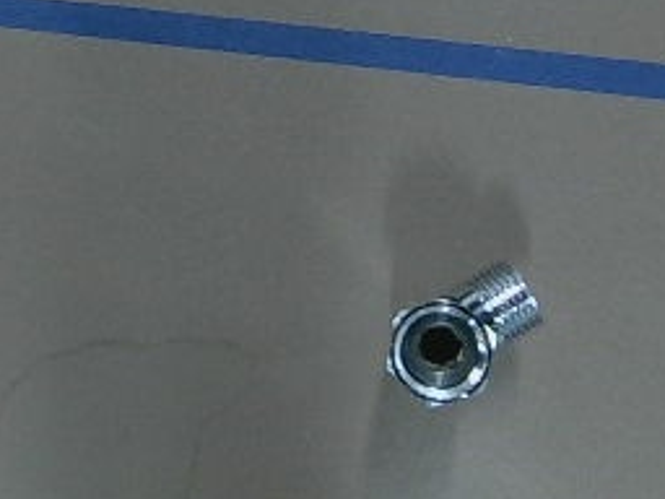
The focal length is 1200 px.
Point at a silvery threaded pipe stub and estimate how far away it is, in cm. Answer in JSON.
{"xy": [442, 344], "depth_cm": 30.1}
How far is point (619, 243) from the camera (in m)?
0.338
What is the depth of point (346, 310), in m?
0.345
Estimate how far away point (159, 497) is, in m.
0.349
